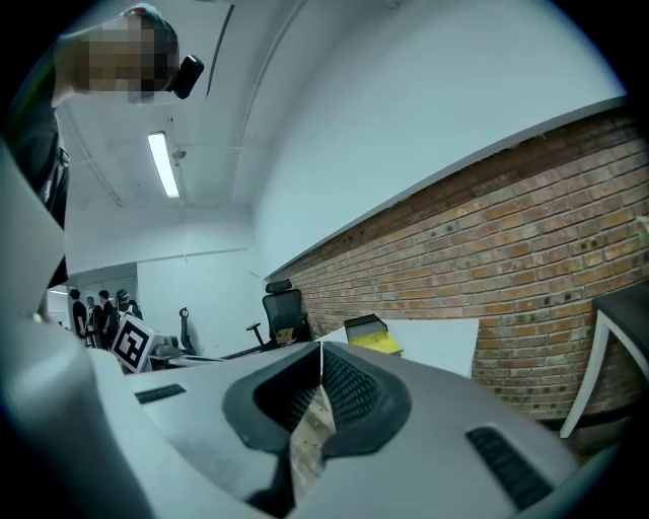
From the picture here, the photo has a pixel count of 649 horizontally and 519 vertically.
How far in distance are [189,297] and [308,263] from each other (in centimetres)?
236.8

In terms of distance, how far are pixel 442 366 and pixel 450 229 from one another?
589mm

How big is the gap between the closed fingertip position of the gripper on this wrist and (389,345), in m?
0.652

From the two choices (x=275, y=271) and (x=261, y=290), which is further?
(x=261, y=290)

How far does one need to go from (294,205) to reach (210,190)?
207.6 cm

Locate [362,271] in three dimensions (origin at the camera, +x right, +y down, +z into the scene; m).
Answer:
(0.272, 0.066, 1.089)

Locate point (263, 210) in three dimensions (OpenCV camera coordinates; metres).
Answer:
(-1.024, -0.859, 2.368)

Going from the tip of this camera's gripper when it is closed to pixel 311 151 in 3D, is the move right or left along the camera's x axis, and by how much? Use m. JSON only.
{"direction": "left", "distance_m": 0.105}

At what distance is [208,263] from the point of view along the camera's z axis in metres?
2.475

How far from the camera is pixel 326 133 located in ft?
3.190

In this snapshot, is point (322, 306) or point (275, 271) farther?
point (275, 271)

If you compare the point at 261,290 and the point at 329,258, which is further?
the point at 261,290

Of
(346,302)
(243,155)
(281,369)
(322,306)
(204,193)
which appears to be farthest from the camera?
(204,193)

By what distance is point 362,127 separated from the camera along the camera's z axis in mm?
727

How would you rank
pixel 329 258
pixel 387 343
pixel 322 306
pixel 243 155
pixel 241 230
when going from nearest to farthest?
pixel 387 343, pixel 329 258, pixel 322 306, pixel 243 155, pixel 241 230

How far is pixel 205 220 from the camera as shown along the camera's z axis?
8.408 ft

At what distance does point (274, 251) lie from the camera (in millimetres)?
2137

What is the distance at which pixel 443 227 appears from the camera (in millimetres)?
626

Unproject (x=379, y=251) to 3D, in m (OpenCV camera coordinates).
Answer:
(0.352, -0.065, 0.950)

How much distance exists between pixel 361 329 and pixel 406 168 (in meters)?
0.823

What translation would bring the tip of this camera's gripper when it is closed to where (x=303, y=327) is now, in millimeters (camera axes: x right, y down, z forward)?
(-231, 686, 1525)

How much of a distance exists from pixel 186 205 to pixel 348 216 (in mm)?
3373

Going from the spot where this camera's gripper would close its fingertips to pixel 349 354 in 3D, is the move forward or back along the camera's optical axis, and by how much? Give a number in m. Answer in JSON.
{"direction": "back", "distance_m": 0.026}

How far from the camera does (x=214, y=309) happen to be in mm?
2365

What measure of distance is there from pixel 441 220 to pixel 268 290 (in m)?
1.858

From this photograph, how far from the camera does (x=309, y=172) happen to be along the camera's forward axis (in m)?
1.208

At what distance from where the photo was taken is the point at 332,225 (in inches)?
42.37
